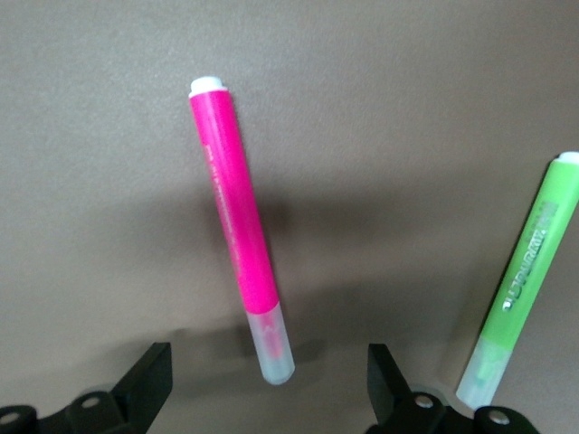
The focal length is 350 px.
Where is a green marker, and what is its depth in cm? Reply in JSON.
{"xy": [557, 196], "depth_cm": 15.4}
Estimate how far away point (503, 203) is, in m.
0.165
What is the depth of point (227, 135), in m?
0.136
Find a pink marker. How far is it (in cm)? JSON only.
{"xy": [210, 99], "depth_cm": 13.1}
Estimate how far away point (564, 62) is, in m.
0.154
